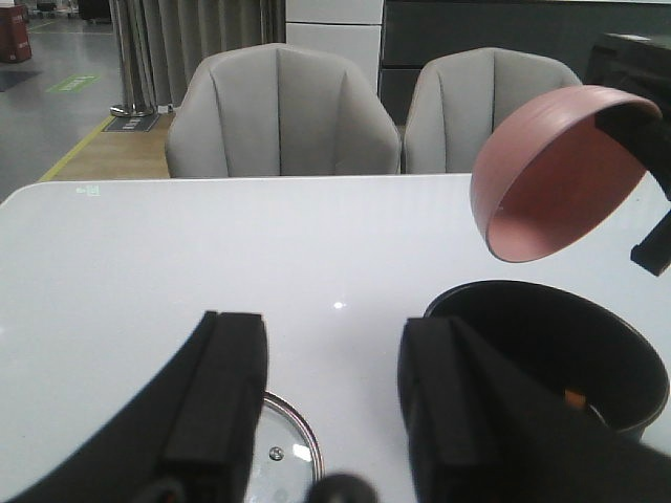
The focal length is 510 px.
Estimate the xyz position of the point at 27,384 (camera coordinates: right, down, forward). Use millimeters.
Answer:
(-270, 137, 454)

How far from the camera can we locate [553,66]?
1187 millimetres

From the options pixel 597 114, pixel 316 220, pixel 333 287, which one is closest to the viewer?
pixel 597 114

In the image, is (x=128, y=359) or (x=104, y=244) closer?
(x=128, y=359)

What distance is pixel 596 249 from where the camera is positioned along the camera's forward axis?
699mm

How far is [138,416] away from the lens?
0.246ft

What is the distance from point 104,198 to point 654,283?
0.769 meters

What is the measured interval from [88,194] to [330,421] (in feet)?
1.905

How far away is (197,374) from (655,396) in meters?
0.356

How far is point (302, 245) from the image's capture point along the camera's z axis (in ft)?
2.257

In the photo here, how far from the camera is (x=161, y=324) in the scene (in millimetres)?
533

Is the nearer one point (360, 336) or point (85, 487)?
point (85, 487)

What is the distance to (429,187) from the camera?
2.874 feet

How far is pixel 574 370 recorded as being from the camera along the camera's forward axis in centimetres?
43.7

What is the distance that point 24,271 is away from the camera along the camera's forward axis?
2.007 feet

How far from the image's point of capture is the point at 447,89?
116.5 cm

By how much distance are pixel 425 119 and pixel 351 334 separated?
715 millimetres

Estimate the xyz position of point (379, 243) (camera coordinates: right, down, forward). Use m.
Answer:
(0.058, 0.021, 0.697)

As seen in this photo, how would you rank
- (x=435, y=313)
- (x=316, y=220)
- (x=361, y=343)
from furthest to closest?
(x=316, y=220), (x=361, y=343), (x=435, y=313)

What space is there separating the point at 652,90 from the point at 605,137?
0.042 meters

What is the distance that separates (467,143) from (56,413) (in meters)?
1.005

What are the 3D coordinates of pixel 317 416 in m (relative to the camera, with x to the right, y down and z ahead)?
(-0.016, 0.157, 0.429)
